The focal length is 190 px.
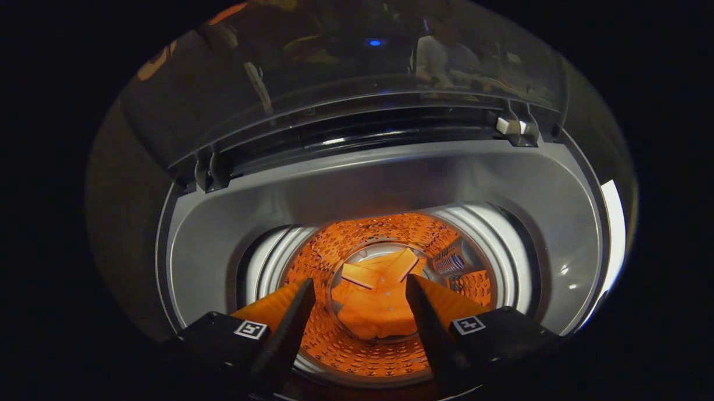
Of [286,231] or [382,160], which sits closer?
[382,160]

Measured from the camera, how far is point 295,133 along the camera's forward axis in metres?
0.107

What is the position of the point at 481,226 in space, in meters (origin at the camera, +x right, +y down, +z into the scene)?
(0.116, 0.026, 0.148)

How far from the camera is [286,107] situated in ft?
0.297

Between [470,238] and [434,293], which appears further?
[470,238]

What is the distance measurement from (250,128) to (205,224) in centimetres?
9.0

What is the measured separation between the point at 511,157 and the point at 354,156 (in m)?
0.098

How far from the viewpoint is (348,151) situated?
10.2 cm

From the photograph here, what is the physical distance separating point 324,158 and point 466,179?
88 mm

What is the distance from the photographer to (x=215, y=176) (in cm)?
10.0

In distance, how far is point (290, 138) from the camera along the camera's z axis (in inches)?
4.26

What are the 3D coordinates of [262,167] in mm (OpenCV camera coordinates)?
(-61, -25, 111)

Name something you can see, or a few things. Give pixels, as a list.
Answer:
- small ribbed filter (450, 262)
- perforated drum (354, 351)
- top-loading washing machine (383, 182)
- orange garment (374, 301)
- dark transparent lid (342, 54)

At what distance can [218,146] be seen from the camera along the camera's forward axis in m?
0.099

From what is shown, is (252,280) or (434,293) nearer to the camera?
(434,293)

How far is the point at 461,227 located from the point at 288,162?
0.528ft

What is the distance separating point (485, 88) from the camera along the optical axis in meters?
0.075

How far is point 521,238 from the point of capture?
0.395 feet
